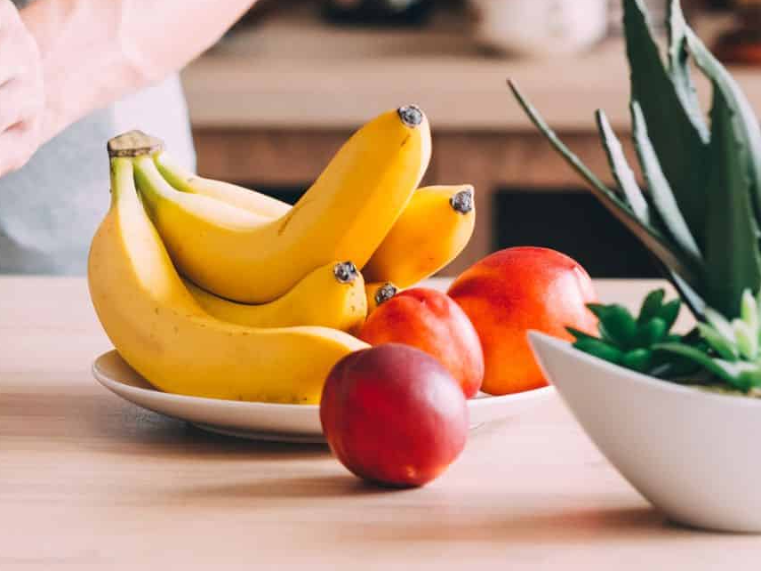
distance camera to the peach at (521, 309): 1.250 m
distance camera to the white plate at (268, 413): 1.212 m
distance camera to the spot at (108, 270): 1.291 m
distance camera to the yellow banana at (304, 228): 1.287 m
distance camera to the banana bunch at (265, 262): 1.296 m
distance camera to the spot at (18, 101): 1.376 m
